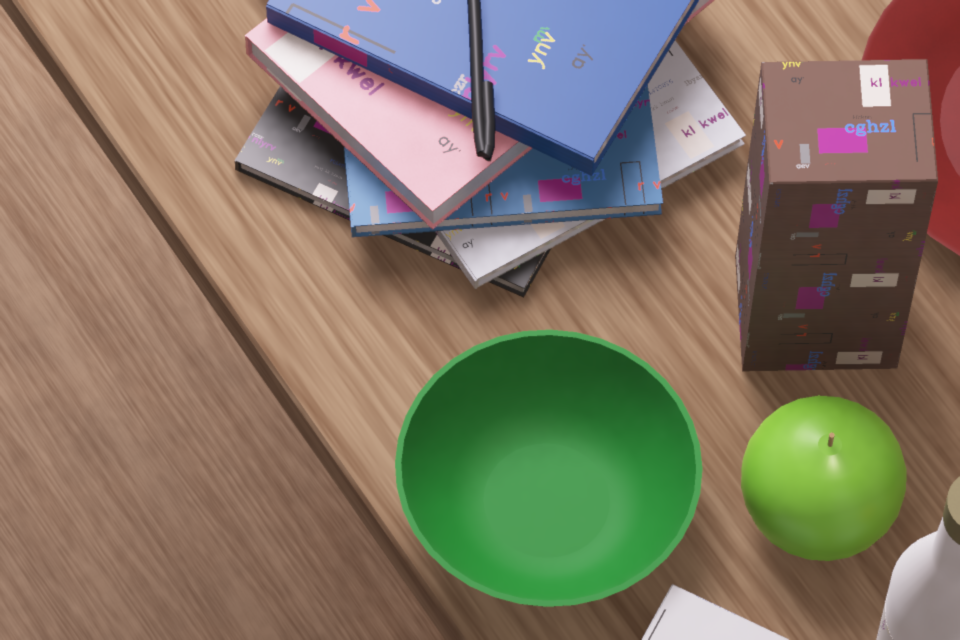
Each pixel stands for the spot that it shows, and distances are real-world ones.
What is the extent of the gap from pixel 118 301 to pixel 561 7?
1.11 metres

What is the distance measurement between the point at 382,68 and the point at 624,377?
7.81 inches

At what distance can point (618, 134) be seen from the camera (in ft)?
6.78

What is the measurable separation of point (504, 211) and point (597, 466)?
0.448ft

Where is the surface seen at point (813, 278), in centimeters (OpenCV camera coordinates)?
(15.7, -2.0, 195.7)

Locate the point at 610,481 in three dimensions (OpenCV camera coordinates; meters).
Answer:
(0.063, 0.078, 2.008)

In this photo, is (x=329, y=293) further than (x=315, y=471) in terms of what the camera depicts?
No

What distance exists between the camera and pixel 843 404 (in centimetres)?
196.2

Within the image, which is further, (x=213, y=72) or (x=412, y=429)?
(x=213, y=72)

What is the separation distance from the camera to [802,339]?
6.601 ft

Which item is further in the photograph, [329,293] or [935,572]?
[329,293]

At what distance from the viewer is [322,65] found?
206.2 cm

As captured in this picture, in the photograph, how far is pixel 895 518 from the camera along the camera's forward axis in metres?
1.97

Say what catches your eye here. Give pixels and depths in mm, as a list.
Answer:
- bowl [548,468]: 2011 mm

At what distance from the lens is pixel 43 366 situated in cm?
309.5

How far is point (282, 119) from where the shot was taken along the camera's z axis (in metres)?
2.09

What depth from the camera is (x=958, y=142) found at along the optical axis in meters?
2.10

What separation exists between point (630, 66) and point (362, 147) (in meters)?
0.14
